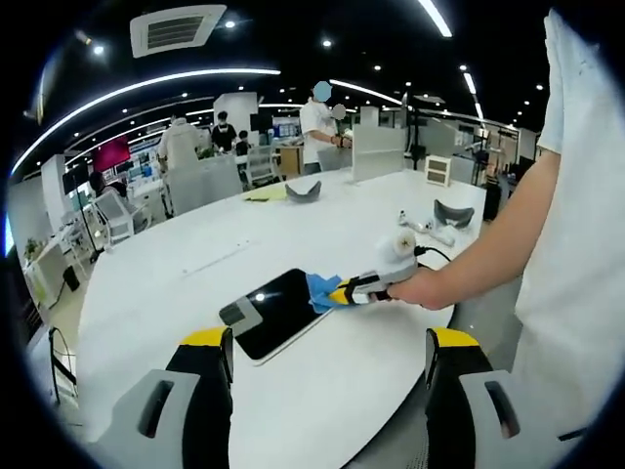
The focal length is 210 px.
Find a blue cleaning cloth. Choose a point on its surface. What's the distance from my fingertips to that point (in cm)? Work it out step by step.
Where the fingertips would meet: pixel (320, 319), depth ~ 12.4 cm
Blue cleaning cloth: pixel (319, 287), depth ~ 41.9 cm
Forward = object depth - fingertip depth = 41.9 - 12.4 = 29.5 cm
Right of the fingertips ~ -0.8 cm
Down from the fingertips ~ 4.8 cm
Total distance = sqrt(forward**2 + right**2 + down**2) = sqrt(29.5**2 + (-0.8)**2 + 4.8**2) = 29.9 cm
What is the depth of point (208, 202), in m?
1.07
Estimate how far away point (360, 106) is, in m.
5.02
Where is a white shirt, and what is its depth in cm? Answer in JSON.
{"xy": [315, 116], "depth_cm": 153.6}
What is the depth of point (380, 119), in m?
4.97
